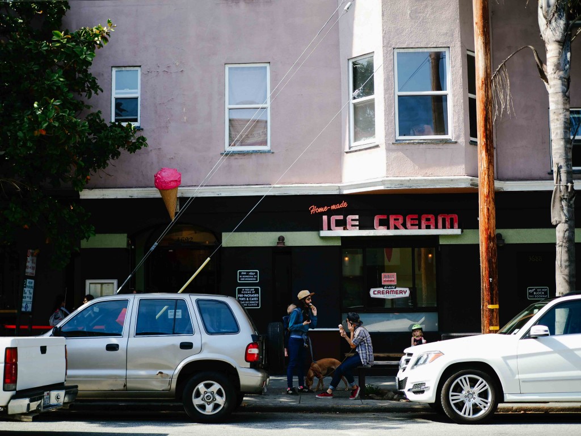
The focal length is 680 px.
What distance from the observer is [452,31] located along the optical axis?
13680mm

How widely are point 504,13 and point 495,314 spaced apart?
7.24 m

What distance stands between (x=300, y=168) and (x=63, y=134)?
16.3 feet

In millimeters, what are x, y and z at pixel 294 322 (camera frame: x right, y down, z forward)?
(76, 1867, 12086)

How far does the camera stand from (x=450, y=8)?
13695 mm

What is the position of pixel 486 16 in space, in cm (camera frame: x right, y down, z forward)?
(323, -332, 1115)

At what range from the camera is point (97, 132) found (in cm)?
1347

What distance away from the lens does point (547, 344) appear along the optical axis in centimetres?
912

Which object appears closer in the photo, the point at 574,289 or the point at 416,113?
the point at 574,289

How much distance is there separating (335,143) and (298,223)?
6.15 feet

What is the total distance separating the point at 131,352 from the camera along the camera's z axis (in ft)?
30.8

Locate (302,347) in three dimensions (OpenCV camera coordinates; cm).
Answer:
(21, 232, 1211)

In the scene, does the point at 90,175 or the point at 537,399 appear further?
the point at 90,175

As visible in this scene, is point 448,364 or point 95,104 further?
point 95,104

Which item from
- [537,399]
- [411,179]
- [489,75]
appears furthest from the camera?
[411,179]

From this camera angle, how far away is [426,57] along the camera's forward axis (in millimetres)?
13844

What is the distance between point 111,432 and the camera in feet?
28.5

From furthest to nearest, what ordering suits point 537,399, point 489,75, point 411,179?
point 411,179 → point 489,75 → point 537,399

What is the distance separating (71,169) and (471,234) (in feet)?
28.3

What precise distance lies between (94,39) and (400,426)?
29.1 ft

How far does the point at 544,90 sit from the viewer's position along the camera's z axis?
569 inches

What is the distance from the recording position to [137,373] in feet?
30.7

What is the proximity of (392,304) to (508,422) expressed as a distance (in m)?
5.15
